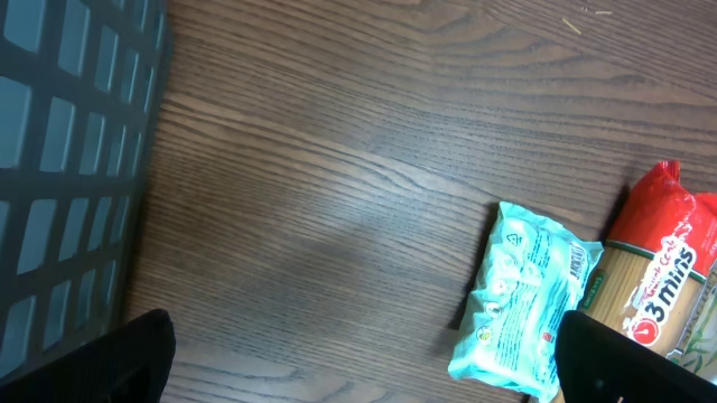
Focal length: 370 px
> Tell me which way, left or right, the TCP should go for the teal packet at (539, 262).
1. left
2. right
2
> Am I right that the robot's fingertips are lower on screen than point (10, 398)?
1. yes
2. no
2
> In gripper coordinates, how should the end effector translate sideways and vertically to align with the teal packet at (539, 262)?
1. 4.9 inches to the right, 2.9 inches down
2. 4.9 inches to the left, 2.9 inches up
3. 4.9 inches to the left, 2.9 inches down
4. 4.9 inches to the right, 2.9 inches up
1
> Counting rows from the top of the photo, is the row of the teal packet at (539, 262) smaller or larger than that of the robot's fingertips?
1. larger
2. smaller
2
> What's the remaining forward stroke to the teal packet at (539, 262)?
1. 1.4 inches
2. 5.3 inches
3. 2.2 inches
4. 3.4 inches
2
